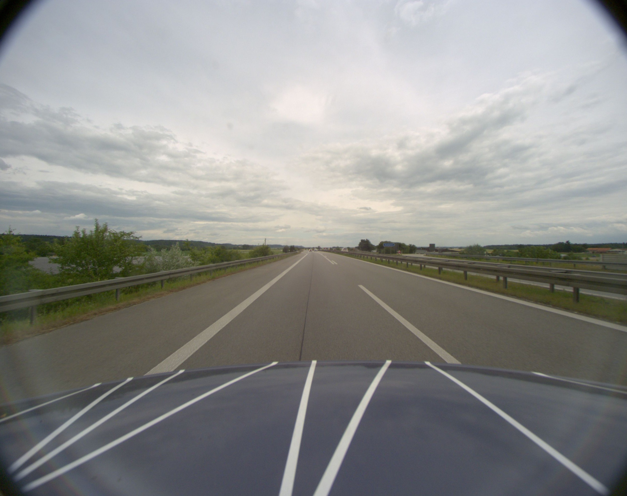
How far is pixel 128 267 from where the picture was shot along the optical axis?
35.9 ft

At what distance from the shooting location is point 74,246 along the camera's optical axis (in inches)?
392

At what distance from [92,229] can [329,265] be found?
16053mm

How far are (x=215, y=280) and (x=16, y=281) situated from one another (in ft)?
22.4

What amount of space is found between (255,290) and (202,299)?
1.97 m

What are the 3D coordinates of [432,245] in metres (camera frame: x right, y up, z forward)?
(35.16, 1.54, 65.56)

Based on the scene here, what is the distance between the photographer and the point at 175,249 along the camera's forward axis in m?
16.3

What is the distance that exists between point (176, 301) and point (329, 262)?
18.6 m

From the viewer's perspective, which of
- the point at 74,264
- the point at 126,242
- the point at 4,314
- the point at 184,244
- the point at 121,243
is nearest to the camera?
the point at 4,314

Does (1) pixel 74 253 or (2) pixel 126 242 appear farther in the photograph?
(2) pixel 126 242

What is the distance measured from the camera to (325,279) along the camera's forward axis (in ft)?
38.1

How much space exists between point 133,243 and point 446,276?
16.9m

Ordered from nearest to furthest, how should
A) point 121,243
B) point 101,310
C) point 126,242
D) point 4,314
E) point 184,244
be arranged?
point 4,314 < point 101,310 < point 121,243 < point 126,242 < point 184,244

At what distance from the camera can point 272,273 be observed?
14699mm

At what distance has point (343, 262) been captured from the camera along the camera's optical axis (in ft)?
78.4

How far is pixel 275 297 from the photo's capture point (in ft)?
24.5

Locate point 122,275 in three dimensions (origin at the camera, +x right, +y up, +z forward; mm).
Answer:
(-9588, -1235, 10977)

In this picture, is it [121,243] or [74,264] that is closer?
[74,264]

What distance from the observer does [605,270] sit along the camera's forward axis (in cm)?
1760

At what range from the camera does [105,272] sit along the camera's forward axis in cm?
1046

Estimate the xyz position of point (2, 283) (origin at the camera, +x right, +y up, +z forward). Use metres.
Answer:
(-9.17, -0.96, 6.47)

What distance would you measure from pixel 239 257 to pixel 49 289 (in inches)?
553

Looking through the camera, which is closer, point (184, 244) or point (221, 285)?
point (221, 285)
